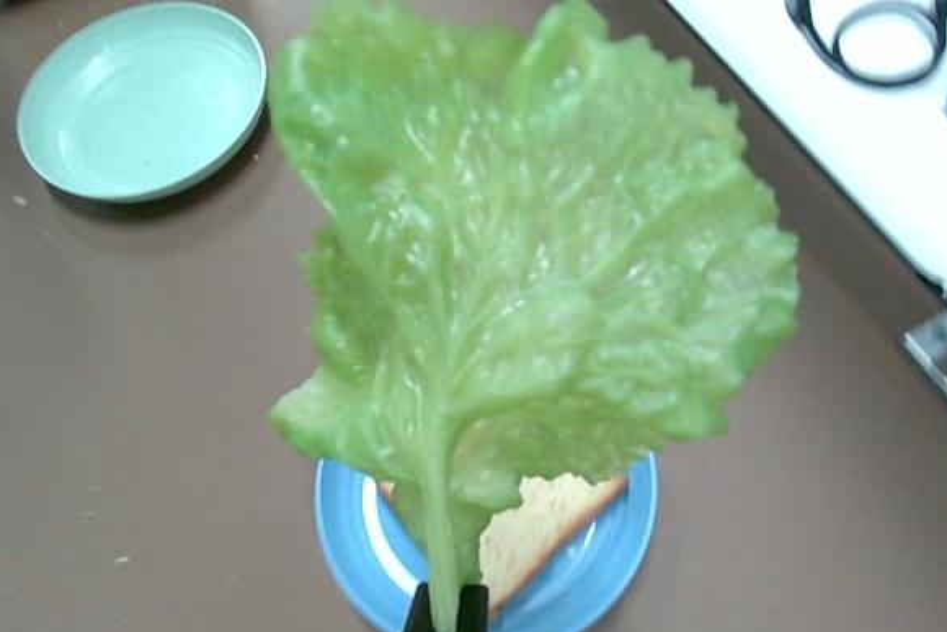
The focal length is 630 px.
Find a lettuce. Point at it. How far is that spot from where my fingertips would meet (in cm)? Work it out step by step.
Where the fingertips would meet: pixel (455, 624), depth ≈ 16.4 cm
Lettuce: pixel (549, 268), depth ≈ 12.1 cm
Ahead = object depth − fingertip depth = 12.1 − 16.4 = -4.3 cm
Right of the fingertips ≈ 2.1 cm
Down from the fingertips ≈ -8.4 cm
Straight-line distance = √(ahead² + right² + down²) = √((-4.3)² + 2.1² + (-8.4)²) = 9.7 cm
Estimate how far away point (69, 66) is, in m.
0.54
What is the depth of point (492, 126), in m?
0.12
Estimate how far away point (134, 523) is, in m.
0.41
